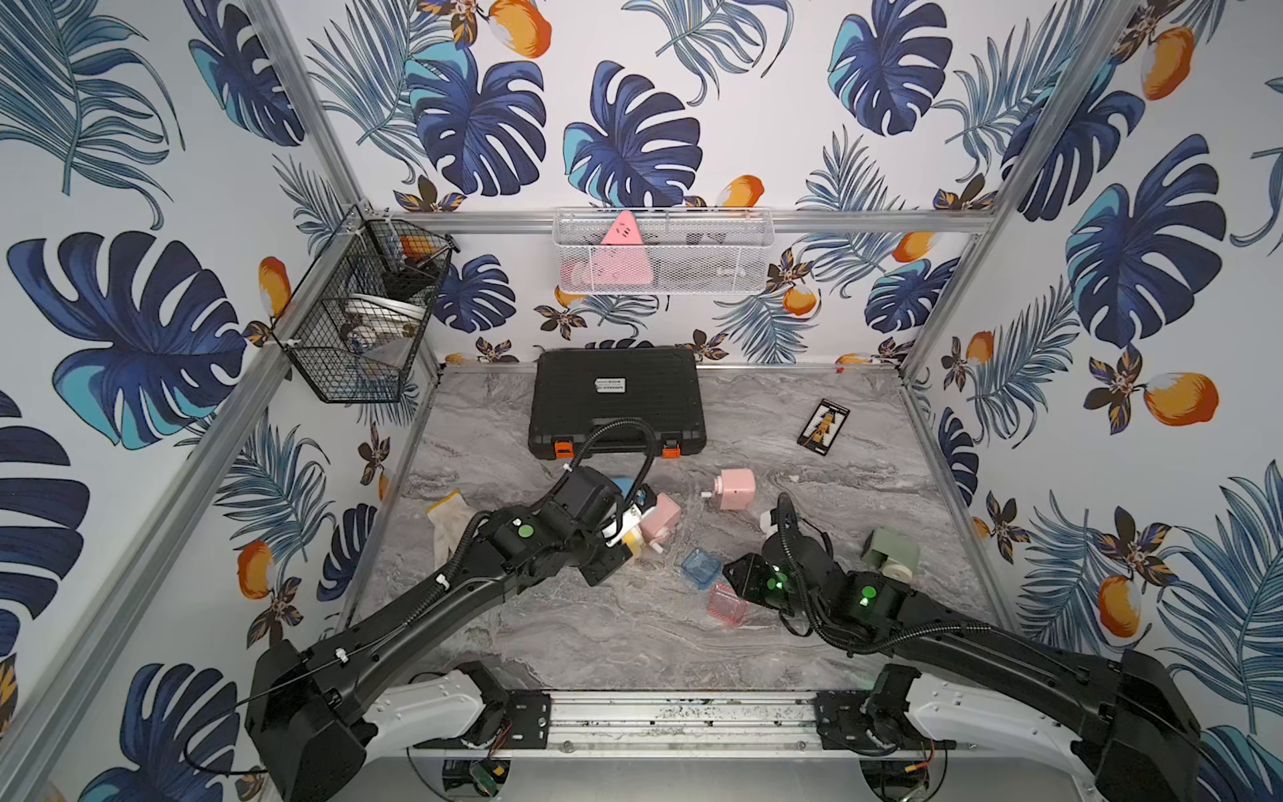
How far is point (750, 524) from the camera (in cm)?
97.8
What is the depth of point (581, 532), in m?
0.629
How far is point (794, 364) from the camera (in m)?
1.293
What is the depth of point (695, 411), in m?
1.082
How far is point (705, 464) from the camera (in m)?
1.067
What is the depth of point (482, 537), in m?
0.523
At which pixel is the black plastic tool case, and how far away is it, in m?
(649, 397), 1.078 m
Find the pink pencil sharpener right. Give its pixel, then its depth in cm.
(736, 489), 93.8 cm
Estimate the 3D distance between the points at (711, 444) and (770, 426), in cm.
14.9
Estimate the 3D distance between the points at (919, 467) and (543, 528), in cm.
86.6
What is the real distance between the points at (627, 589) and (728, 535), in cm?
21.9
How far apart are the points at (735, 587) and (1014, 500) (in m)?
0.577
